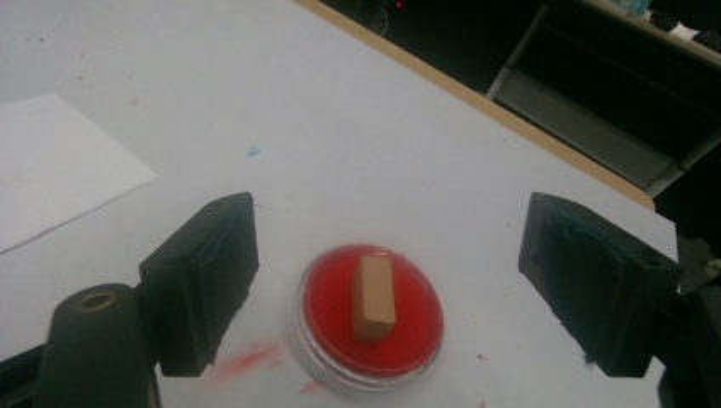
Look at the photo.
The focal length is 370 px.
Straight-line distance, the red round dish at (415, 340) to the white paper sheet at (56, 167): nine inches.
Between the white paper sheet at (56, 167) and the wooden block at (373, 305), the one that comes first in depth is the wooden block.
